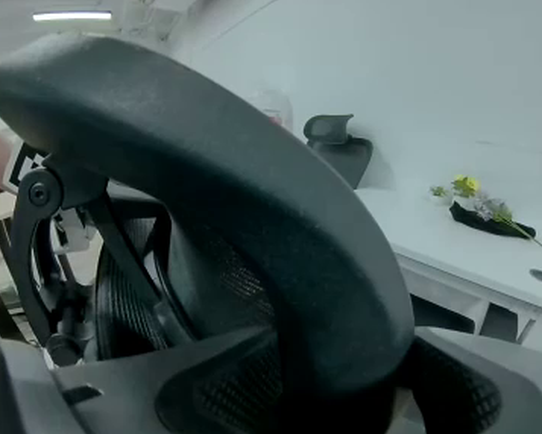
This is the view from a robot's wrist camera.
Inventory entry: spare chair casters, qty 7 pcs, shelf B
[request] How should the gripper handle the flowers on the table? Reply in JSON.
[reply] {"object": "flowers", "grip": "light", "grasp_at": "stems", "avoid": "squeezing the petals"}
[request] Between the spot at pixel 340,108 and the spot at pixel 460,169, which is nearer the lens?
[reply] the spot at pixel 460,169
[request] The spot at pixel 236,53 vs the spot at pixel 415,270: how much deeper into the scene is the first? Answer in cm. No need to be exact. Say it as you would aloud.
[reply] one hundred eighty-two centimetres
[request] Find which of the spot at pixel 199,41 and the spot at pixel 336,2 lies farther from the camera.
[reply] the spot at pixel 199,41
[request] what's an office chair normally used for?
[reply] It's used for sitting on, usually while working at a desk.
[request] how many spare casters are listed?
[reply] 7 pcs
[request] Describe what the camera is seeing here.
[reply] A dark, curved padded part fills much of the close-up view, with a white table holding some flowers and a dark chair back against a pale wall behind it.
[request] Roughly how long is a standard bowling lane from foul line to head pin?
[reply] It's about 18.3 metres, or 60 feet.
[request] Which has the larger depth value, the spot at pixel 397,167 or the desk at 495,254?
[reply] the spot at pixel 397,167
